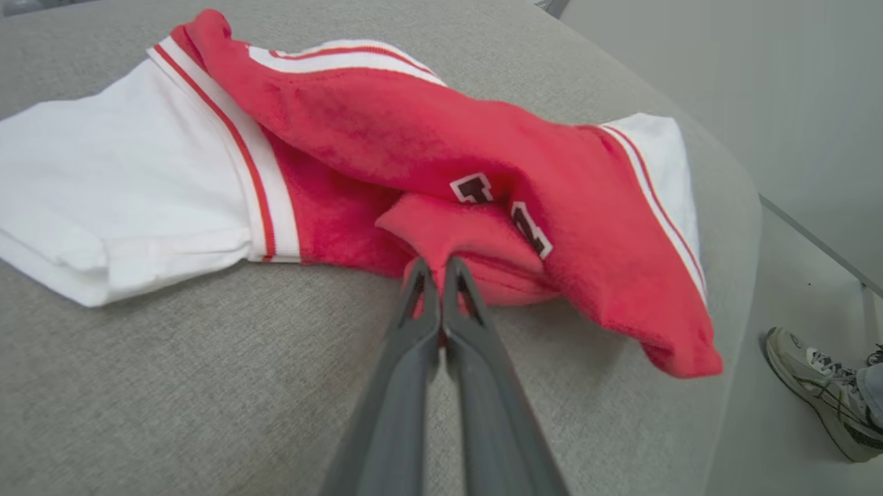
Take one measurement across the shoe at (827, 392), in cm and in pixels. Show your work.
Physical size ≈ 9.2 cm
Opposite edges: (812, 406), (853, 370)
Apparent size = √((853 − 812)² + (406 − 370)²) = 55 px
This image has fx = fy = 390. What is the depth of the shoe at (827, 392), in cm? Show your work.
Distance from the camera = focal length × physical size / apparent size = 390 × 9.2 / 55 = 65.2 cm
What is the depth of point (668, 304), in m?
0.13
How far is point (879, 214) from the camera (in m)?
0.75
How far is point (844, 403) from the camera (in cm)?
61.5
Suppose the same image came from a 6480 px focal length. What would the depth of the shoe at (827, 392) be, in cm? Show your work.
Distance from the camera = focal length × physical size / apparent size = 6480 × 9.2 / 55 = 1083.9 cm
